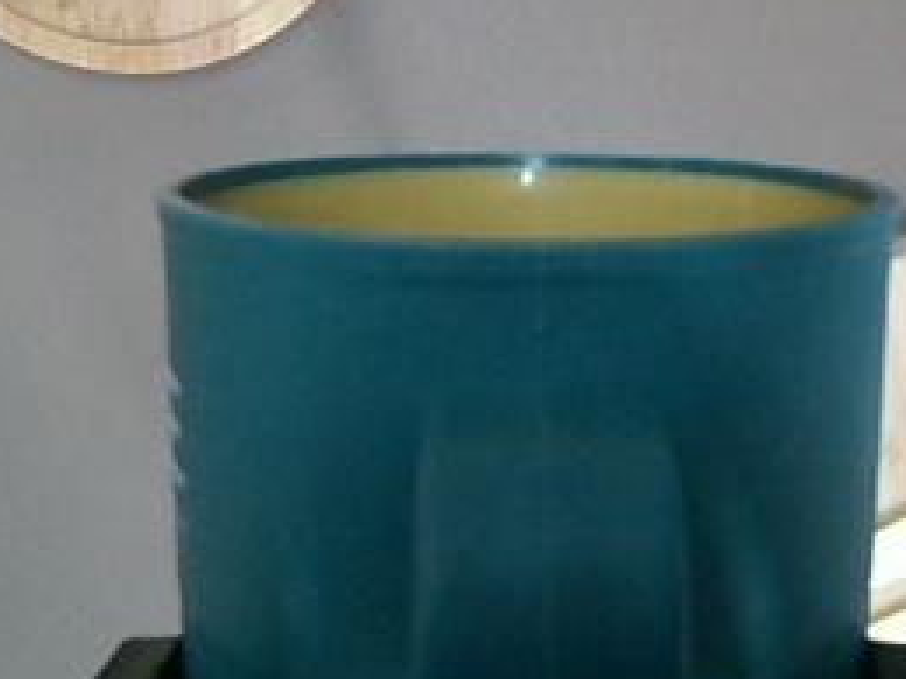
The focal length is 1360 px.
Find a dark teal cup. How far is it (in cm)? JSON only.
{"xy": [533, 414], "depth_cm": 10.0}
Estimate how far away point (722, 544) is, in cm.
10.6
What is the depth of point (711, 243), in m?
0.10
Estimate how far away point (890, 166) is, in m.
0.47
